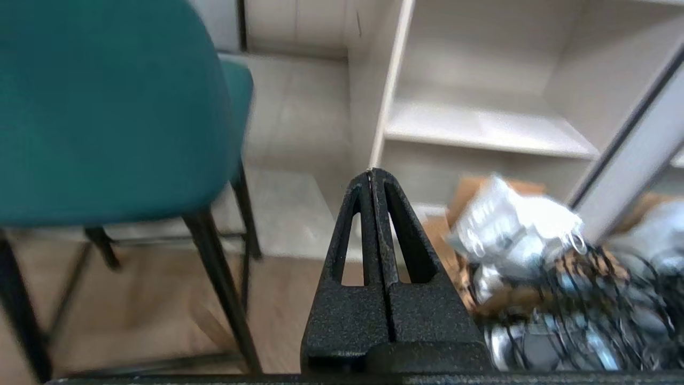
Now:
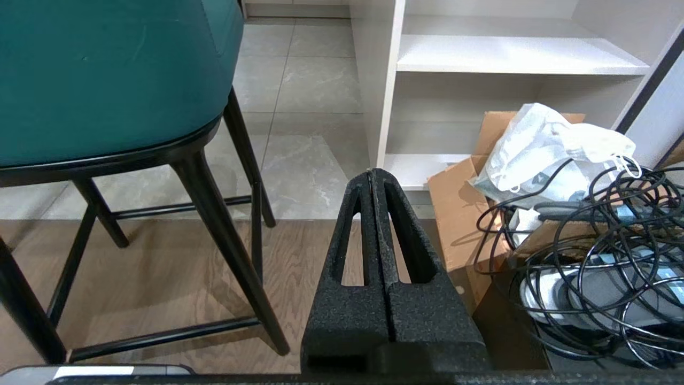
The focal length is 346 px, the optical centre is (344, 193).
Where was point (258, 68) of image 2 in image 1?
[258, 102]
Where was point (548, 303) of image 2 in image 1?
[497, 357]
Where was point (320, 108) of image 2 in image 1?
[313, 147]
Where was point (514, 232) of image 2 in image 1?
[478, 289]
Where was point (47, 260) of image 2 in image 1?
[43, 278]
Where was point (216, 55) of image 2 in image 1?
[236, 144]
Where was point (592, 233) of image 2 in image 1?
[539, 301]
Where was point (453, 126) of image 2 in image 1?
[434, 179]
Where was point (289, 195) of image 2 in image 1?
[277, 231]
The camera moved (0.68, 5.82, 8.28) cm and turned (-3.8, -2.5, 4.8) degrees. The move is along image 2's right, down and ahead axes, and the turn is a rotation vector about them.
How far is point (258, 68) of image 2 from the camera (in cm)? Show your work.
Same point in image 1: (258, 102)
Lens distortion: small
Corrected for the turn = (258, 102) rotated by (3.8, 2.5, -4.8) degrees = (264, 85)
Parallax in y = 85 - 68 = 17 px
Pixels from centre = 85 - 193 = -108 px
Depth = (focal length · move down - pixels from centre · move ahead) / parallax = (346 · 5.82 - (-108) · 8.28) / 17 = (2013.72 - (-894.24)) / 17 = 2907.96 / 17 = 171.1 cm
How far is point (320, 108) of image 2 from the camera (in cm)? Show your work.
Same point in image 1: (313, 147)
Lens distortion: small
Corrected for the turn = (313, 147) rotated by (3.8, 2.5, -4.8) degrees = (323, 126)
Parallax in y = 126 - 108 = 18 px
Pixels from centre = 126 - 193 = -67 px
Depth = (focal length · move down - pixels from centre · move ahead) / parallax = (346 · 5.82 - (-67) · 8.28) / 18 = (2013.72 - (-554.76)) / 18 = 2568.48 / 18 = 142.7 cm
